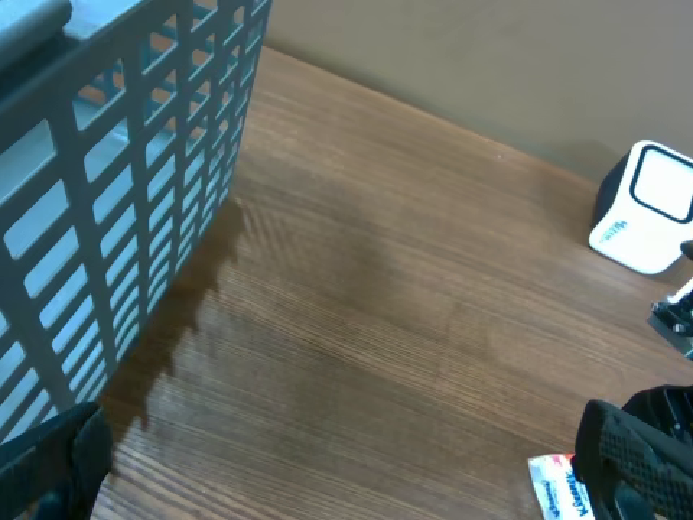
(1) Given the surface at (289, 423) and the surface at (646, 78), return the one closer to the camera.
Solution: surface at (289, 423)
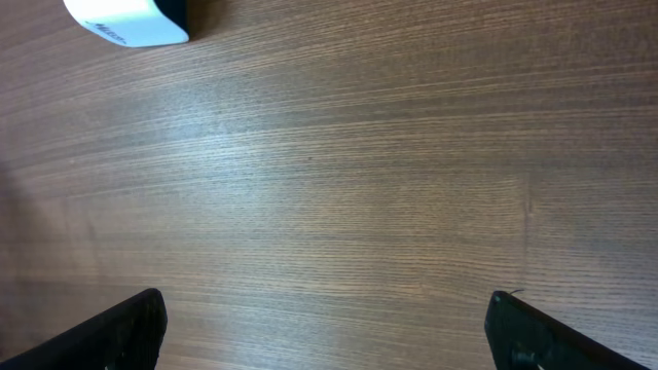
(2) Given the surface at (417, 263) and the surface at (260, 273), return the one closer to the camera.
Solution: surface at (417, 263)
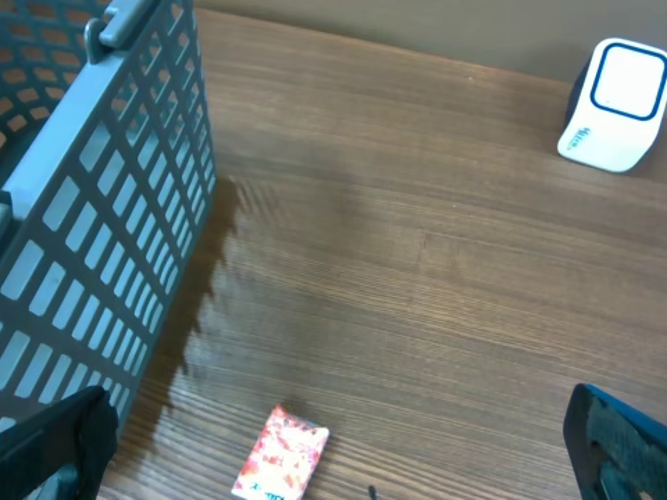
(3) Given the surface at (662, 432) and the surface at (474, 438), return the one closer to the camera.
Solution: surface at (662, 432)
